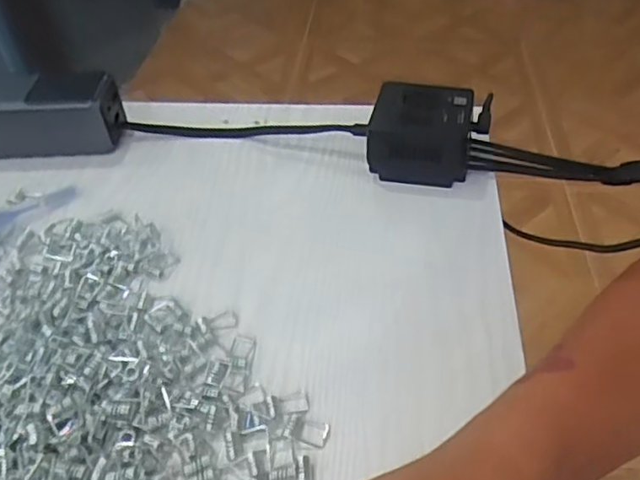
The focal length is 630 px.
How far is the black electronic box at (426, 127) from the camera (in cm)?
51.1
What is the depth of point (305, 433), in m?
0.333
